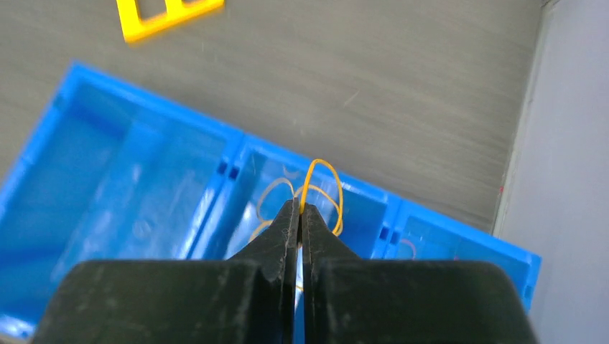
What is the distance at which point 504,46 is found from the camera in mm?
456

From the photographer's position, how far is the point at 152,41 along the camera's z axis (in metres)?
0.381

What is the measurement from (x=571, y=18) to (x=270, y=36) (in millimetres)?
454

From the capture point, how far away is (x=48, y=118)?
0.814ft

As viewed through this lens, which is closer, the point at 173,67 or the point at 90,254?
the point at 90,254

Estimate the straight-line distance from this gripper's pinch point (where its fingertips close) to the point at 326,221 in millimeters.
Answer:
226

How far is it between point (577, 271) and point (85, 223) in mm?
544

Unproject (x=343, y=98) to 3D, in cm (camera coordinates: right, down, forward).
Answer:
(4.9, -9.8, 40.7)

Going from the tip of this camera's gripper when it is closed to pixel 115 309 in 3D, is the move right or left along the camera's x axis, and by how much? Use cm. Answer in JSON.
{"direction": "left", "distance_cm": 1.6}

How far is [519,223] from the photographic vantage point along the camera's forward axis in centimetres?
40.9

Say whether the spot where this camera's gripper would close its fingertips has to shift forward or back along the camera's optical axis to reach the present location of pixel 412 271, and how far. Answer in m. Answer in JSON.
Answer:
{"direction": "back", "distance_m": 0.116}

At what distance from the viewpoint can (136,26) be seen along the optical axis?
364 millimetres

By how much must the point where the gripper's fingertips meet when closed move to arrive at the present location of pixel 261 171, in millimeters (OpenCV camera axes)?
(-44, -18, 179)

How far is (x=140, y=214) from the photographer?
352 mm

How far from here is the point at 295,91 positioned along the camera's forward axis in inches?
15.72

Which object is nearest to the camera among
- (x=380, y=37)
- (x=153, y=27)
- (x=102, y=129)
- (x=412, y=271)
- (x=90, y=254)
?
(x=412, y=271)

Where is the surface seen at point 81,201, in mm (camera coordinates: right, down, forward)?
(-239, 30, 327)

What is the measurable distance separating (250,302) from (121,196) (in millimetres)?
373

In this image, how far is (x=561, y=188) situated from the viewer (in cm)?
38.7

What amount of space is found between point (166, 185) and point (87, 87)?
0.440 feet

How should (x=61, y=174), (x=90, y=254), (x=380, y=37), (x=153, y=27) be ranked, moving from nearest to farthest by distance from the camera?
(x=61, y=174) < (x=90, y=254) < (x=153, y=27) < (x=380, y=37)

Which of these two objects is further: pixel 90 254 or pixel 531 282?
pixel 90 254

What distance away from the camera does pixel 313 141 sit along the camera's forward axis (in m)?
0.394

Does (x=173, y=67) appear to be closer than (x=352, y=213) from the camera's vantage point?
No

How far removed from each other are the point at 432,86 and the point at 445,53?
0.056 metres

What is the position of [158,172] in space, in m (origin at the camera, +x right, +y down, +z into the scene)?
(-0.172, -0.001, 0.360)

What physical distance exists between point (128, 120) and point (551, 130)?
0.548 m
